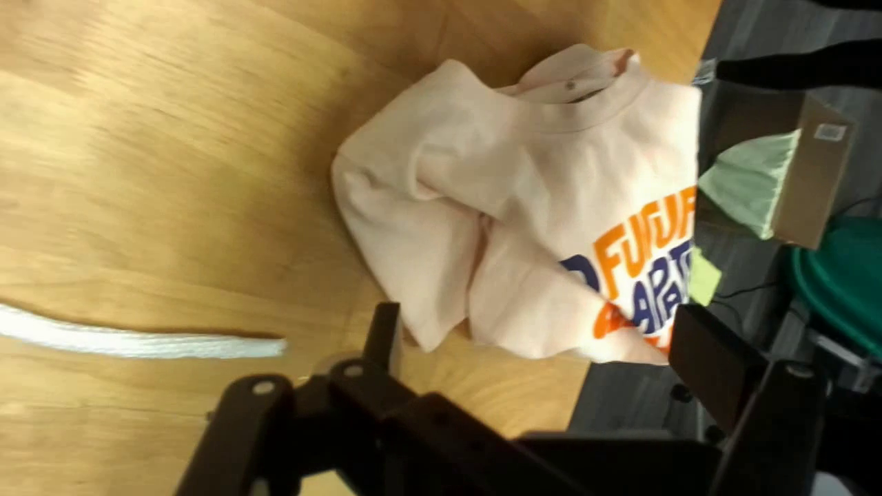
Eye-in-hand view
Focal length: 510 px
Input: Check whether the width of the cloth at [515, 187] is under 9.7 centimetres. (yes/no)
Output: No
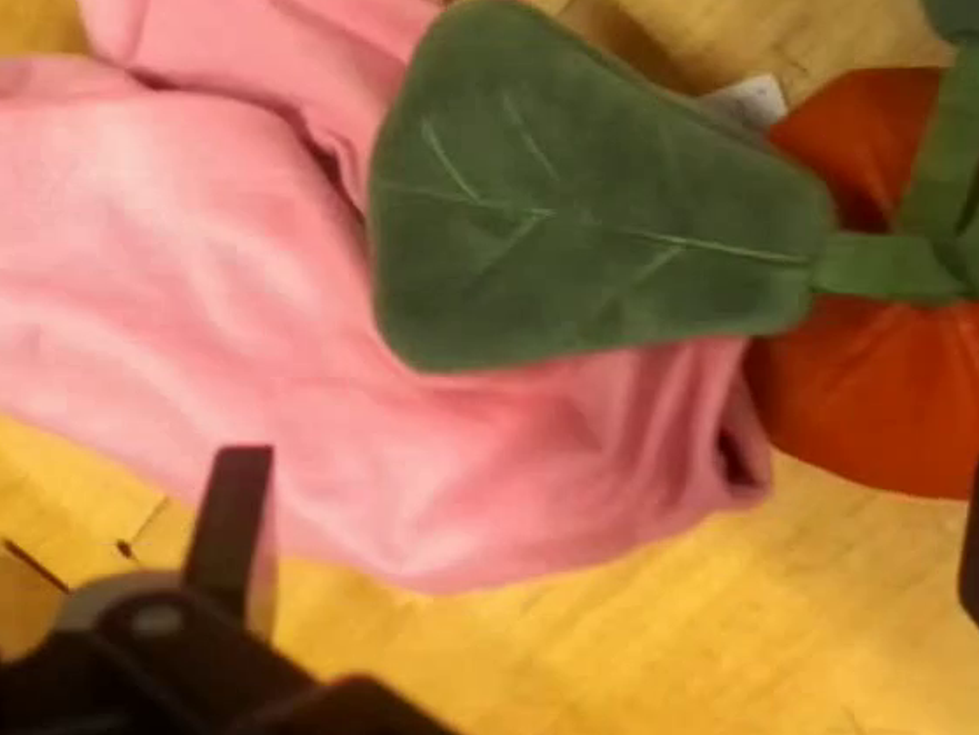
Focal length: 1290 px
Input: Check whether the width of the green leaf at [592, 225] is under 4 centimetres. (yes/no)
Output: No
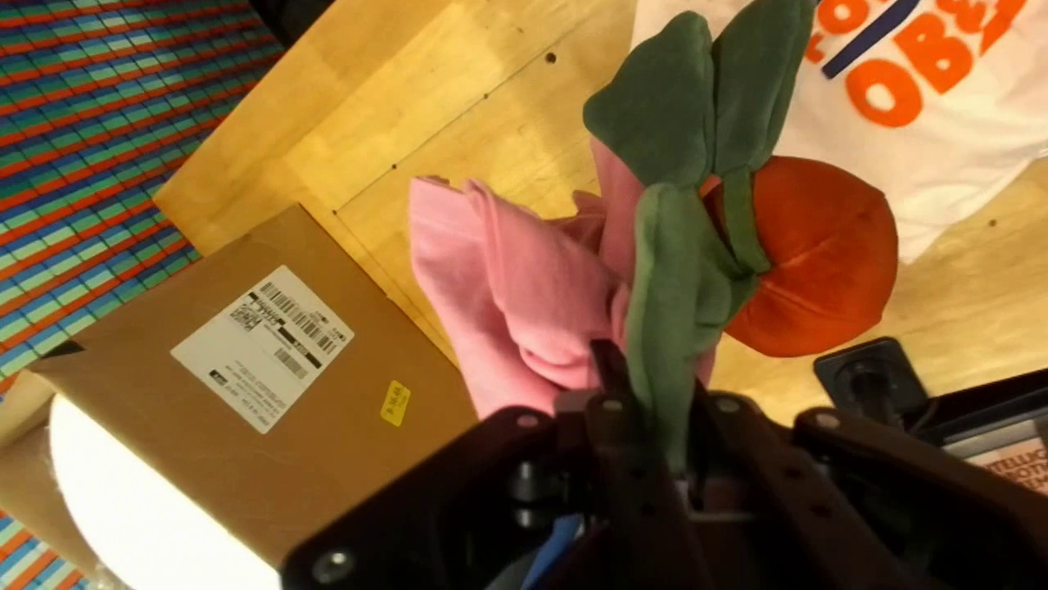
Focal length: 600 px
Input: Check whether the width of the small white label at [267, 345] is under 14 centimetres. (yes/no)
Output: Yes
